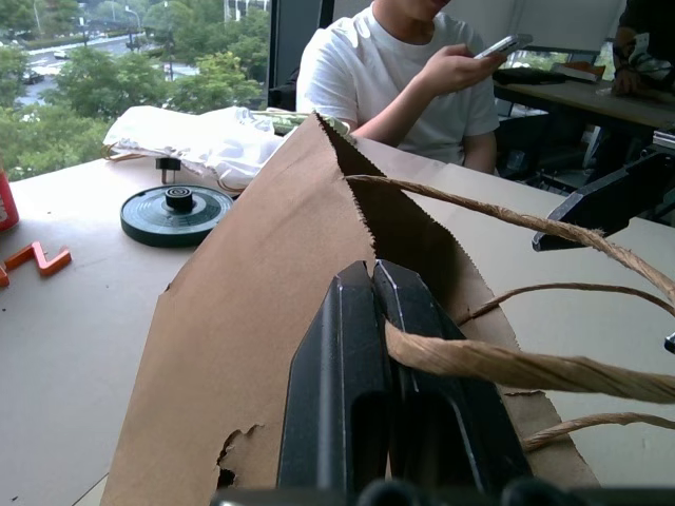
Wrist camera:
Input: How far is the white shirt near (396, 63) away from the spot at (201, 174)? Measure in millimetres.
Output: 582 millimetres
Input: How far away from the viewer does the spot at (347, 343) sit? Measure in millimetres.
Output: The spot at (347, 343) sits about 65 millimetres away.
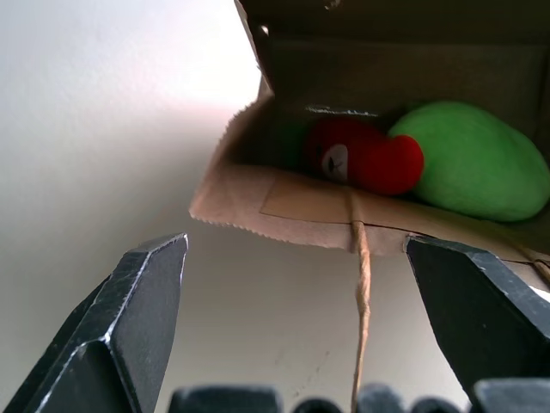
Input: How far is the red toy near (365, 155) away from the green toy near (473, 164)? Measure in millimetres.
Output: 52 millimetres
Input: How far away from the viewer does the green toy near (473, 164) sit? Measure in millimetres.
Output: The green toy near (473, 164) sits about 165 millimetres away.
